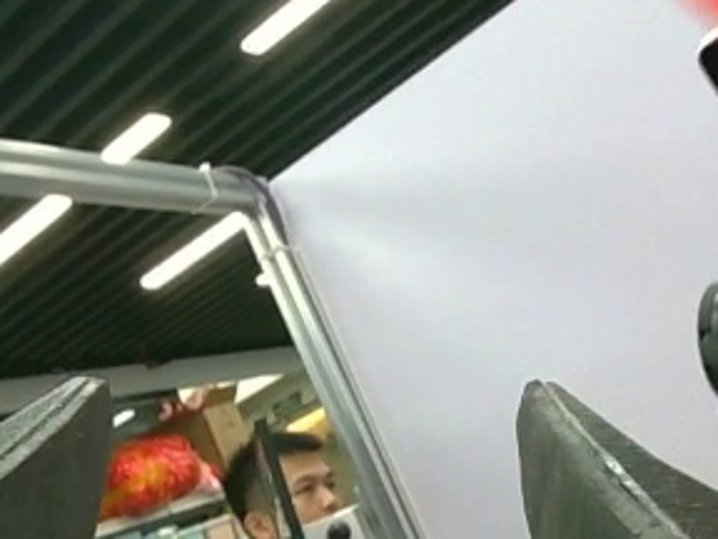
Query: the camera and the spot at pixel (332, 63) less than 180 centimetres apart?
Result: No
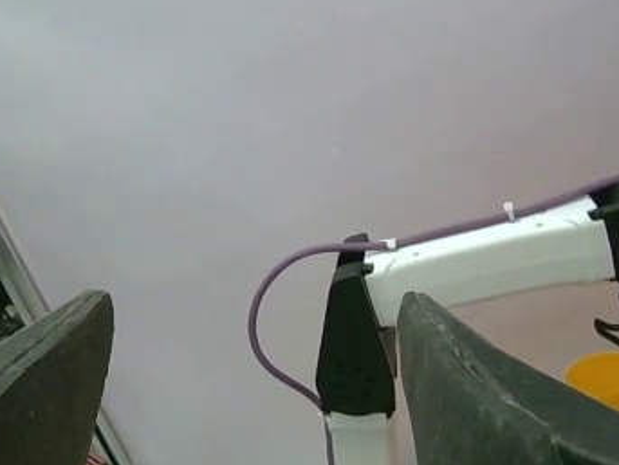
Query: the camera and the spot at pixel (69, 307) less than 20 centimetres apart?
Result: Yes
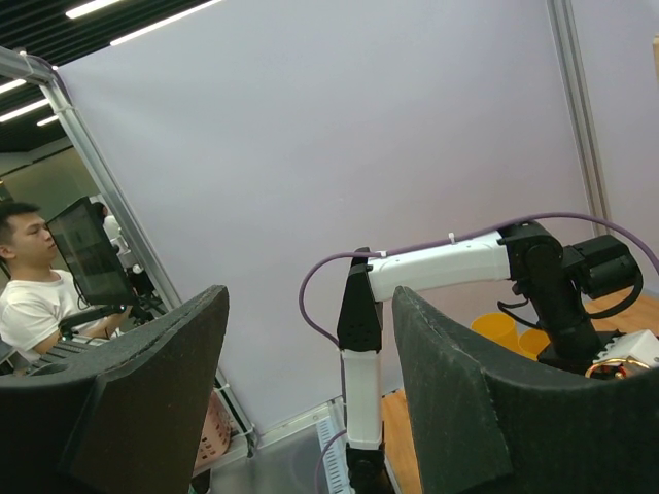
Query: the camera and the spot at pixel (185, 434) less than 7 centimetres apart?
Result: No
